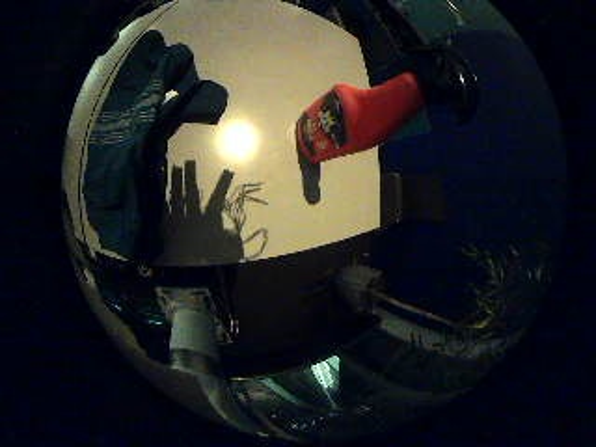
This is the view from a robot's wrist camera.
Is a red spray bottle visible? Yes
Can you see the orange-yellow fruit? No
